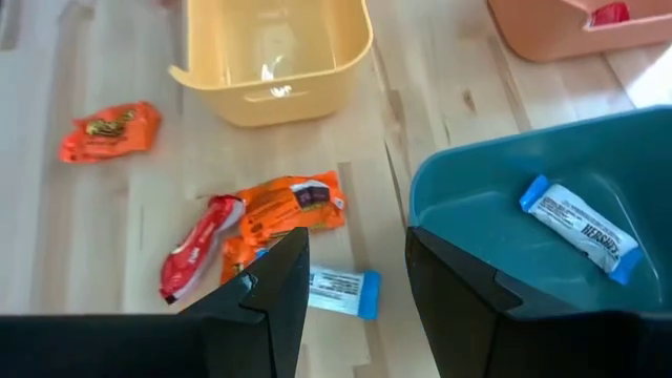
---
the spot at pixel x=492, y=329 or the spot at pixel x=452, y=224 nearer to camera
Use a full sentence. Out of the spot at pixel x=492, y=329 and the spot at pixel x=452, y=224, closest to the camera is the spot at pixel x=492, y=329.
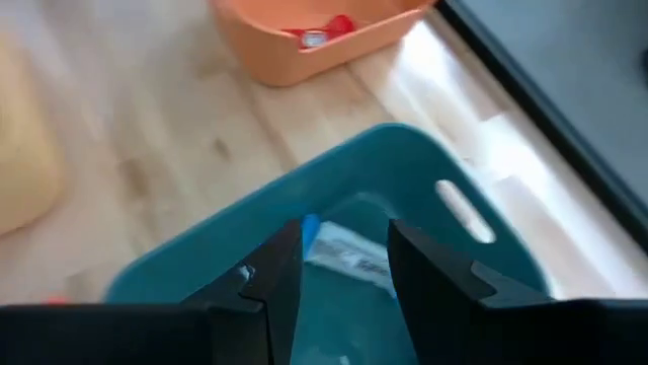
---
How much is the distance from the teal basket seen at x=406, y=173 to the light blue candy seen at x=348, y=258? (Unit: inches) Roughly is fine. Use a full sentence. The teal basket seen at x=406, y=173 and the light blue candy seen at x=348, y=258 are 3 in apart.
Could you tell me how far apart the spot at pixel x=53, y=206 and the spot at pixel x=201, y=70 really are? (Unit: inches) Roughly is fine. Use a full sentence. In the real scene, the spot at pixel x=53, y=206 and the spot at pixel x=201, y=70 are separated by 6 in, point to point.
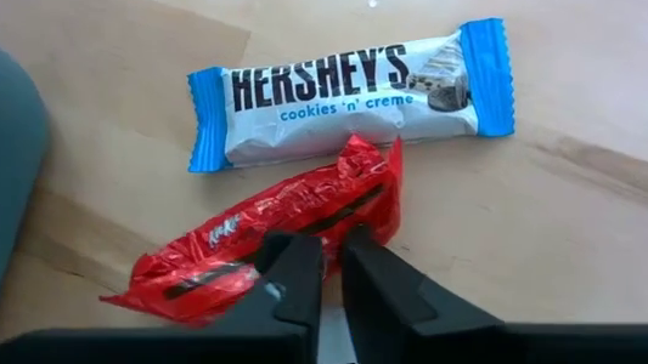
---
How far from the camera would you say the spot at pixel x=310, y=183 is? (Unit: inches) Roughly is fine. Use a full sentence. The camera is separated from the spot at pixel x=310, y=183 by 4 in.
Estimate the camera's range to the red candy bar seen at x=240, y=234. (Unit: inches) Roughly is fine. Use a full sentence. The red candy bar seen at x=240, y=234 lies at roughly 4 in from the camera.
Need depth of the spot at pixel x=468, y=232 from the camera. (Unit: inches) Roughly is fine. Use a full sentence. The z-distance from the camera to the spot at pixel x=468, y=232 is 5 in.
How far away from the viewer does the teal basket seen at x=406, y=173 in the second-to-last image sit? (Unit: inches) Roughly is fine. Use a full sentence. The distance between the lens and the teal basket seen at x=406, y=173 in the second-to-last image is 9 in.
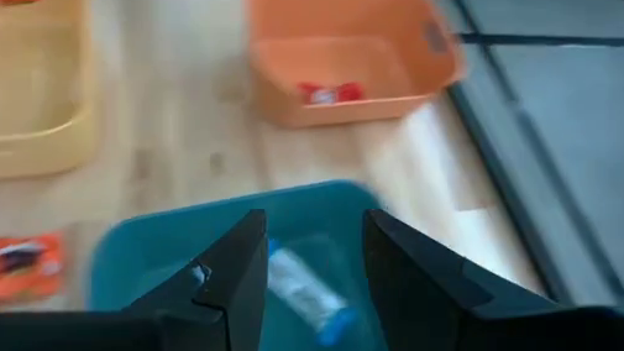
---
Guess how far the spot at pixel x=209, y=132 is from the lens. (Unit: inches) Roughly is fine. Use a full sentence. The spot at pixel x=209, y=132 lies at roughly 15 in from the camera.
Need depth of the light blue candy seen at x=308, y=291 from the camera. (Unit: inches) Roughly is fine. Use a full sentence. In camera coordinates, the light blue candy seen at x=308, y=291 has a depth of 12 in.
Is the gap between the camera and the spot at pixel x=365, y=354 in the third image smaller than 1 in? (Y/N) N.
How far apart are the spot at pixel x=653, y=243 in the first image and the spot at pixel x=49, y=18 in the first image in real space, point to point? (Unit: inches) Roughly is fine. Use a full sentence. The segment joining the spot at pixel x=653, y=243 in the first image and the spot at pixel x=49, y=18 in the first image has a length of 23 in.
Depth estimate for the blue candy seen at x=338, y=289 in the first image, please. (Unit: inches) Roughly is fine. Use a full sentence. The z-distance from the camera to the blue candy seen at x=338, y=289 in the first image is 10 in.
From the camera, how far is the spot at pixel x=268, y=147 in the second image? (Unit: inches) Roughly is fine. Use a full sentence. By my estimate, the spot at pixel x=268, y=147 in the second image is 11 in from the camera.
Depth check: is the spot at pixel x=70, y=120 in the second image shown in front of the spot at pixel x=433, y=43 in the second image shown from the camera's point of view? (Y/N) Y.
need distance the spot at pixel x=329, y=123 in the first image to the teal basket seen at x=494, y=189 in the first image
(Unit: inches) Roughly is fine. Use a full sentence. The Euclidean distance from the spot at pixel x=329, y=123 in the first image to the teal basket seen at x=494, y=189 in the first image measures 6 in.
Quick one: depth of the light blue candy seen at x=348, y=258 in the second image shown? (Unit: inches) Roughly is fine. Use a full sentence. Looking through the camera, the light blue candy seen at x=348, y=258 in the second image shown is about 9 in away.
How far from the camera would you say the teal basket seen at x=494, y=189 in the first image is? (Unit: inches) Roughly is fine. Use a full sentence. The teal basket seen at x=494, y=189 in the first image is at a depth of 11 in.
